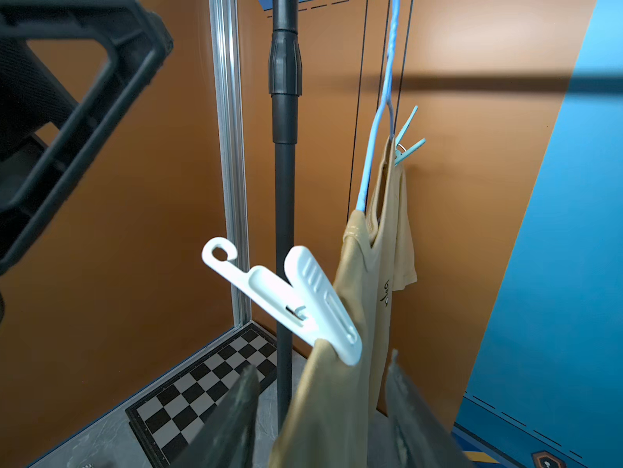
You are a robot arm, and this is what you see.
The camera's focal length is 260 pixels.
What's the distance to the mustard t-shirt seen at (321, 405) from the camera position?
Options: 9 centimetres | 5 centimetres | 3 centimetres

9 centimetres

